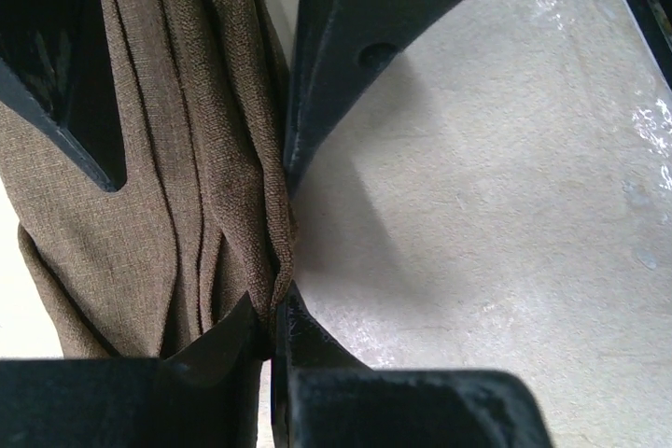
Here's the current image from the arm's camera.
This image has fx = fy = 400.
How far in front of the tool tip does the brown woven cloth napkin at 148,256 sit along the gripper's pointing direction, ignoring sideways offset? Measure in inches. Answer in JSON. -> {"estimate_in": 1.0}
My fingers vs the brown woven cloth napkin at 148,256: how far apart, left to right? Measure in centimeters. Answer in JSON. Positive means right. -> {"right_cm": -5.6}
